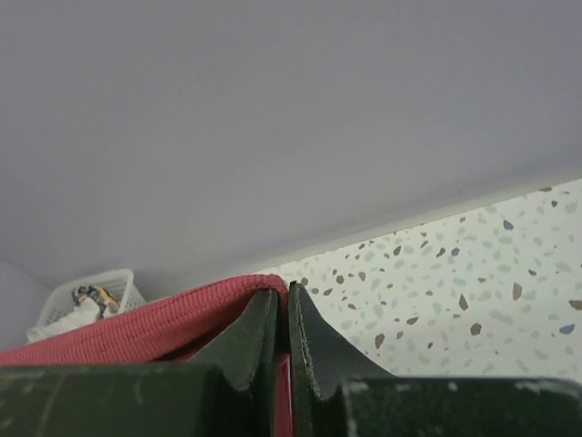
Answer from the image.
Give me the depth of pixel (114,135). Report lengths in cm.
About 64.6 centimeters

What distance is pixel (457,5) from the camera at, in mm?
About 507 millimeters

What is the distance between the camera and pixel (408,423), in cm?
About 3.0 centimeters

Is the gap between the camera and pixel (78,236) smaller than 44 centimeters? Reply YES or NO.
NO

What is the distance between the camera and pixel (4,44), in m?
About 0.539 meters

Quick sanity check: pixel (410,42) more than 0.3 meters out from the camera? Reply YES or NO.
YES

